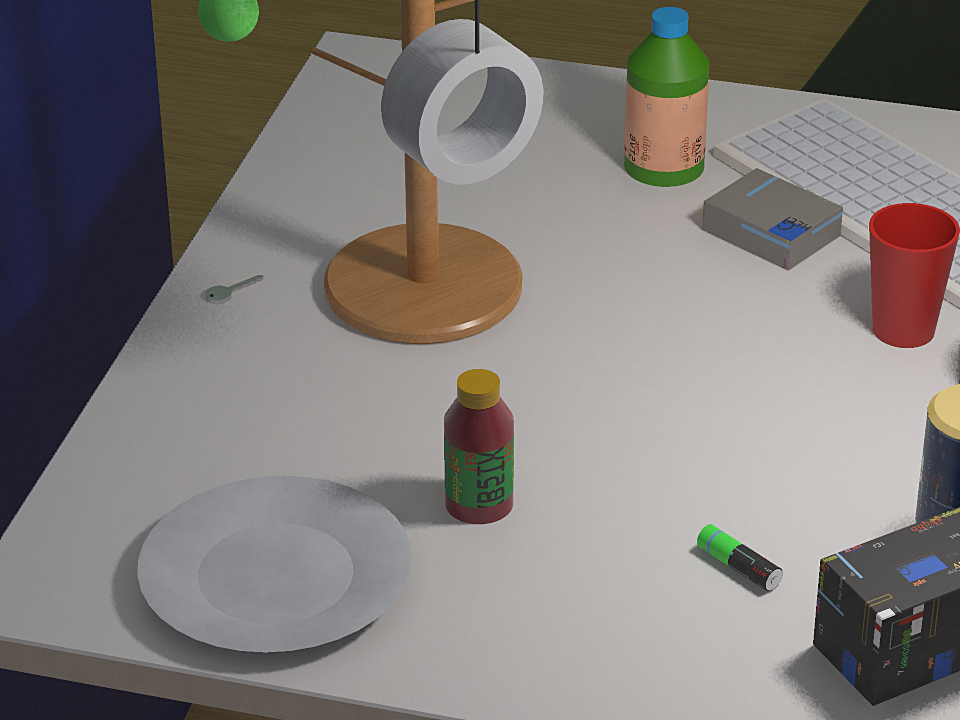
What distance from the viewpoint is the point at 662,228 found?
2244 millimetres

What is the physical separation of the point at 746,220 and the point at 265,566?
54.3 cm

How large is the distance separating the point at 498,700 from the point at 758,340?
455mm

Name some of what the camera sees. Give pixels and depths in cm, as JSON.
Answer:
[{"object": "plate", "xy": [274, 564], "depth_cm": 189.1}, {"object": "key", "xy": [227, 292], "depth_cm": 216.4}]

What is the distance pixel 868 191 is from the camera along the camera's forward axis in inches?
88.92

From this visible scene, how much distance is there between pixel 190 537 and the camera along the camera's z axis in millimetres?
1905

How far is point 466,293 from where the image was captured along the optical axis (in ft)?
7.032

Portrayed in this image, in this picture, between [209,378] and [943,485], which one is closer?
[943,485]

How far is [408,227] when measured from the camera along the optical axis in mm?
2131

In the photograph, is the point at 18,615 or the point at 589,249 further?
the point at 589,249

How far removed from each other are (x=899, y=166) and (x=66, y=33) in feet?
2.390

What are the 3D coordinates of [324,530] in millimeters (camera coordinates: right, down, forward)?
(-110, 120, 1920)

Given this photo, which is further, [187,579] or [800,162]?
[800,162]

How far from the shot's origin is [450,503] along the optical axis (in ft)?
6.347

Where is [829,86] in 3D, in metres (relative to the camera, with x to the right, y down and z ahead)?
(0.412, -0.322, 3.204)

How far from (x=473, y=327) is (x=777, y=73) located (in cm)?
213.1

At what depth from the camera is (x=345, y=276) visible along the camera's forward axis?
216.4 centimetres

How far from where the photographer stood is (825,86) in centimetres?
320.4
